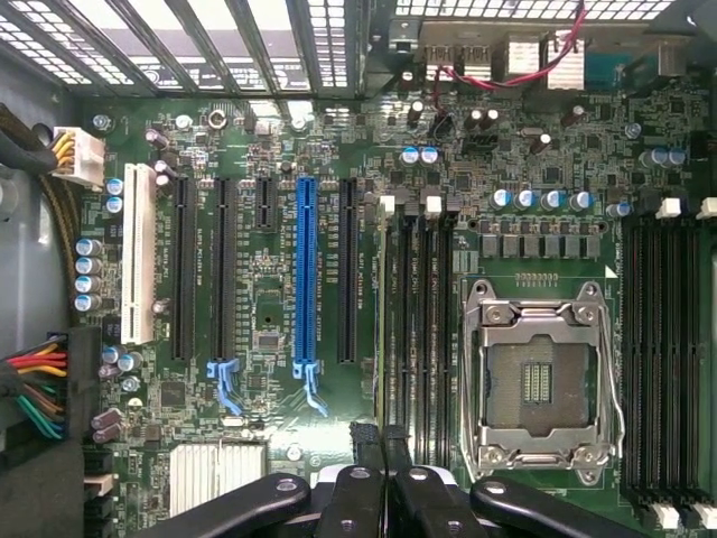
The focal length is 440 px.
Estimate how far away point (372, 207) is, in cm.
22.5
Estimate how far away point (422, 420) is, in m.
0.222
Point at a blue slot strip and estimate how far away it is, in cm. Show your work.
Pixel: (305, 331)
Opposite edges: (300, 177), (310, 406)
Span in pixels = √((310 − 300)² + (406 − 177)²) = 229 px
True span ≈ 11.0 cm
Depth = focal length × true span / span in pixels = 440 × 11.0 / 229 = 21.1 cm
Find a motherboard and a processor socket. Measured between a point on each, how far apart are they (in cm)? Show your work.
Motherboard: at (415, 263), depth ≈ 22.4 cm
Processor socket: at (539, 395), depth ≈ 22.2 cm
Offset across the image ≈ 9.1 cm
Depth offset = 22.4 − 22.2 = 0.2 cm
Total distance = √(offset across the image² + depth offset²) = √(9.1² + 0.2²) = 9.1 cm
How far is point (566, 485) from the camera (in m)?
0.224
